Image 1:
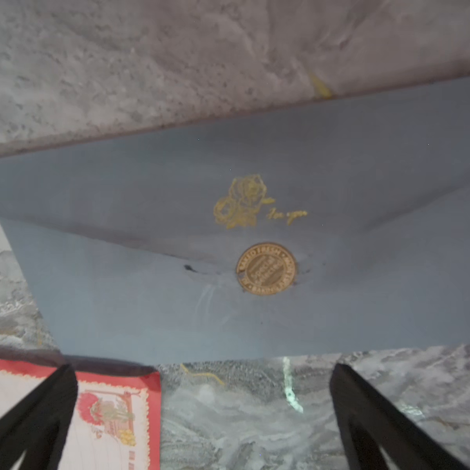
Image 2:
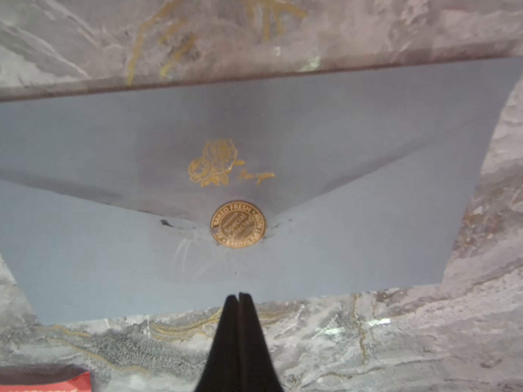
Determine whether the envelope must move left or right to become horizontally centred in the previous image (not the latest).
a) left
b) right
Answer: a) left
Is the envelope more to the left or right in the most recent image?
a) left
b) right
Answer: a) left
